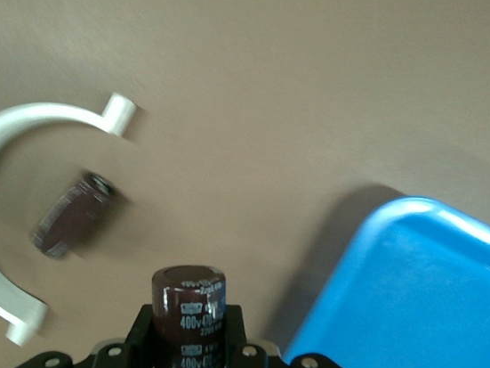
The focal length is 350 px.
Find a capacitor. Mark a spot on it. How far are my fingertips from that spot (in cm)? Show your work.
Where the fingertips would meet: pixel (190, 336), depth ≈ 16.4 cm
Capacitor: pixel (188, 323), depth ≈ 12.8 cm
Ahead = object depth - fingertip depth = 12.8 - 16.4 = -3.6 cm
Right of the fingertips ≈ 0.1 cm
Down from the fingertips ≈ -1.9 cm
Straight-line distance = sqrt(ahead^2 + right^2 + down^2) = sqrt((-3.6)^2 + 0.1^2 + (-1.9)^2) = 4.1 cm
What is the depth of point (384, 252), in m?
0.260
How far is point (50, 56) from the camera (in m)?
0.241
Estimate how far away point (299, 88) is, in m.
0.241
